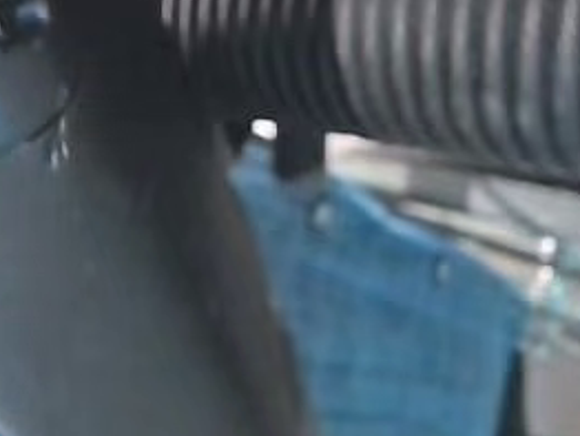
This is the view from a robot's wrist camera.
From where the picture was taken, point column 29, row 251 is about 69 mm away.
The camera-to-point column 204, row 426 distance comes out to 94 mm.
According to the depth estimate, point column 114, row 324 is 79 mm from the camera.
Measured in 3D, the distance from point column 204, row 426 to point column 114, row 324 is 24 mm.
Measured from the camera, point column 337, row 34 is 69 mm away.
